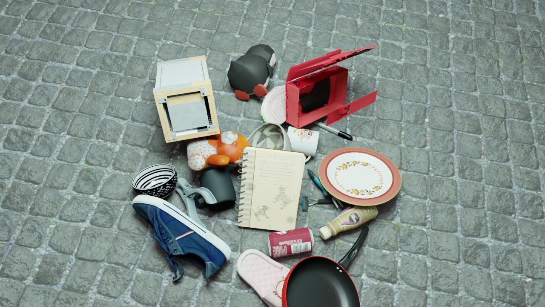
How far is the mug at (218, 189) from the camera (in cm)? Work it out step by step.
Opposite edges: (215, 167), (215, 211)
True span across the line of sight ≈ 12.1 cm
Span in pixels = 211 - 167 = 44 px
Focal length ≈ 390 px
Depth = focal length · true span / span in pixels = 390 · 12.1 / 44 = 107.2 cm
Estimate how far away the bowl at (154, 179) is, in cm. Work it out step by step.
Opposite edges: (131, 181), (177, 181)
True span across the line of sight ≈ 12.5 cm
Span in pixels = 177 - 131 = 46 px
Depth = focal length · true span / span in pixels = 390 · 12.5 / 46 = 106.0 cm
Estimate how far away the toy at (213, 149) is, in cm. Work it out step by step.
Opposite edges: (187, 156), (248, 144)
True span across the line of sight ≈ 17.0 cm
Span in pixels = √((248 - 187)² + (156 - 144)²) = 62 px
Depth = focal length · true span / span in pixels = 390 · 17.0 / 62 = 106.9 cm
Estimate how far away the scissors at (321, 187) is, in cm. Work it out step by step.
Opposite edges: (307, 169), (342, 207)
True span across the line of sight ≈ 14.6 cm
Span in pixels = √((342 - 307)² + (207 - 169)²) = 52 px
Depth = focal length · true span / span in pixels = 390 · 14.6 / 52 = 109.5 cm
